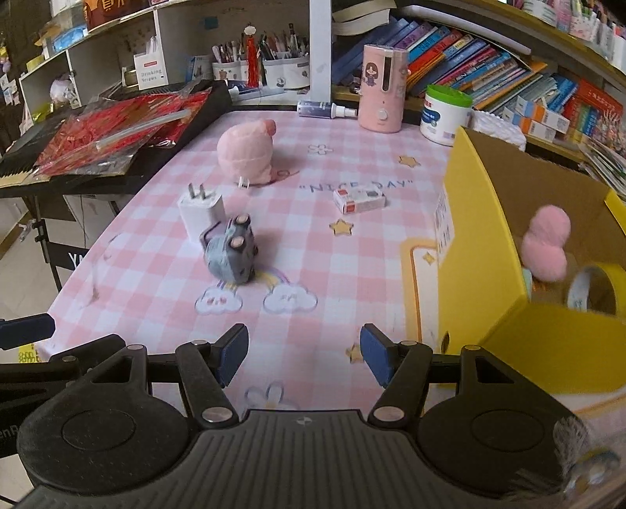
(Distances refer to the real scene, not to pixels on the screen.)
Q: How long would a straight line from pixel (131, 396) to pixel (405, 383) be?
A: 6.9cm
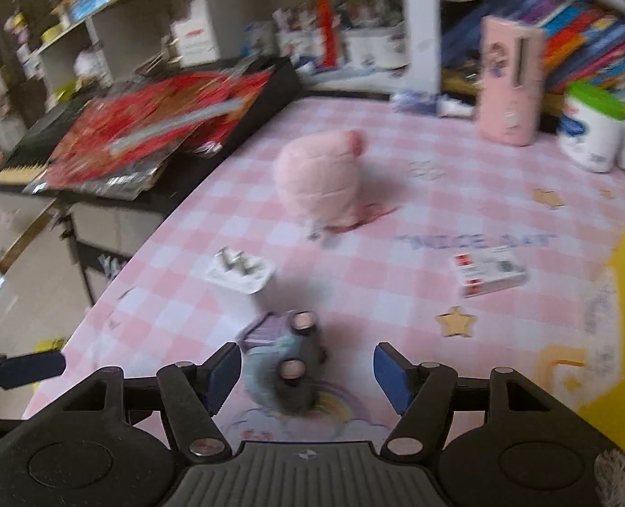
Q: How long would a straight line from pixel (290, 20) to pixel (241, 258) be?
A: 65.9cm
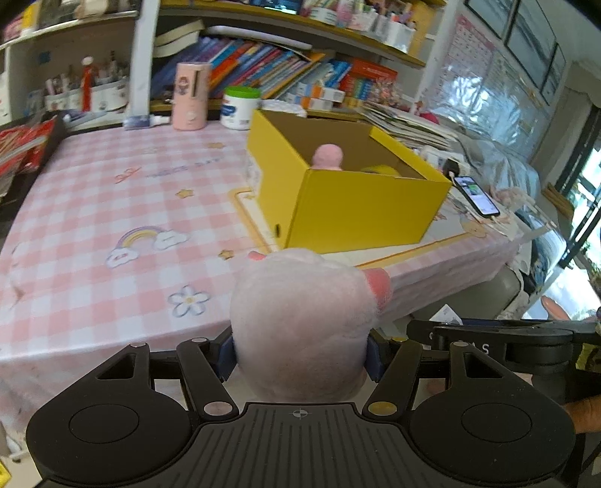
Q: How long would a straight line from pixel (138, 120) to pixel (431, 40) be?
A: 105.6cm
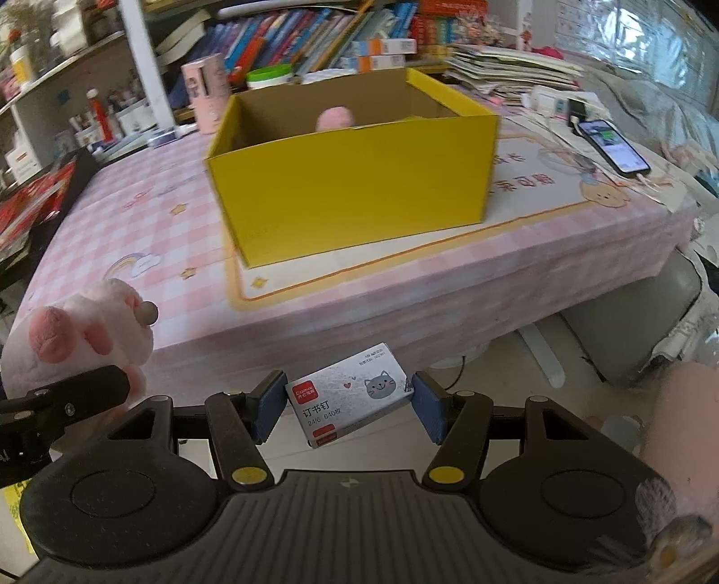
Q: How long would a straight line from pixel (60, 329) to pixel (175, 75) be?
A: 81.0cm
